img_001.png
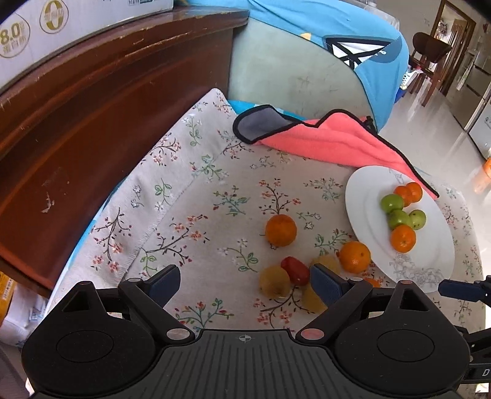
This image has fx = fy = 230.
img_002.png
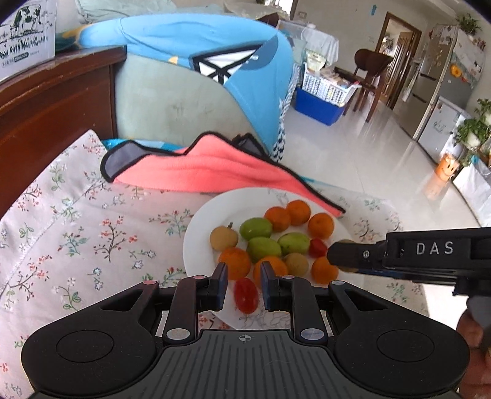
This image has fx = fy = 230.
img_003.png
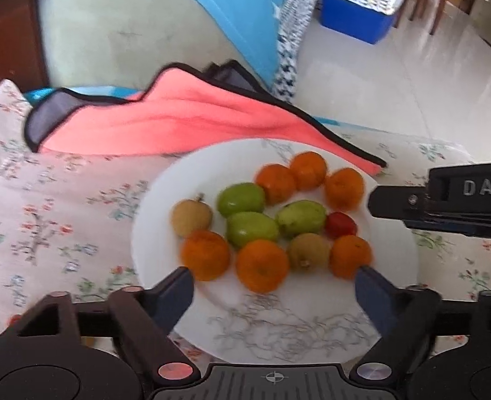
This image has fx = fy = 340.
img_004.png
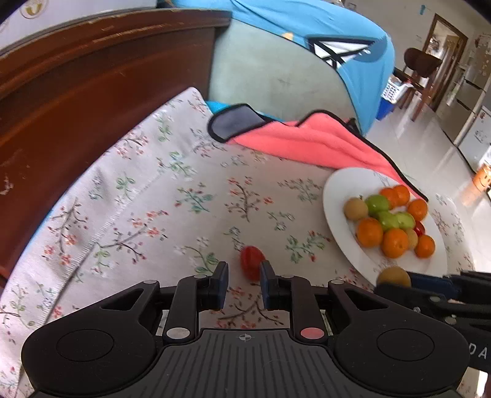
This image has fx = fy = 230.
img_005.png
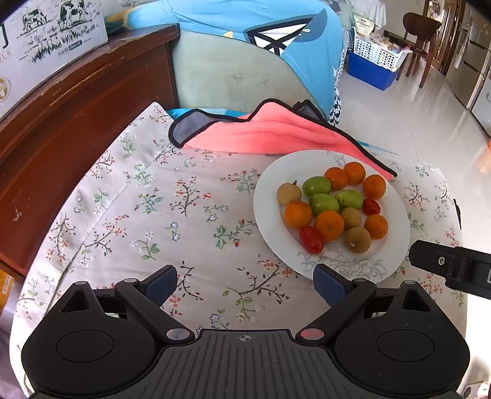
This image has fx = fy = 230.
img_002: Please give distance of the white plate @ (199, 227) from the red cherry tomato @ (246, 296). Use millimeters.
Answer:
95 mm
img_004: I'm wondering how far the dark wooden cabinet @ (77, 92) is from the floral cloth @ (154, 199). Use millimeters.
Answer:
134 mm
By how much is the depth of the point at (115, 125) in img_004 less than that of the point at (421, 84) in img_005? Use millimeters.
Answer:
1295 mm
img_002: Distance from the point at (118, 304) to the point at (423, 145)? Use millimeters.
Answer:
3070 mm
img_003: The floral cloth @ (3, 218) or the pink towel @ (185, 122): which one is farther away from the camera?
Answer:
the pink towel
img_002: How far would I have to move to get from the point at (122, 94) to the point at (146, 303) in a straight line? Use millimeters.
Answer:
425 mm
